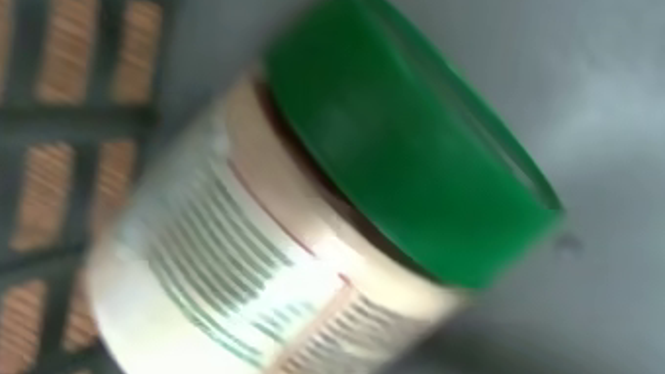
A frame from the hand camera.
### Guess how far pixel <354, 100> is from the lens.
10.8 cm

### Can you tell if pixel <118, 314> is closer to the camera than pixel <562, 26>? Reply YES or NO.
YES

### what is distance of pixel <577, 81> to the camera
15.5 cm

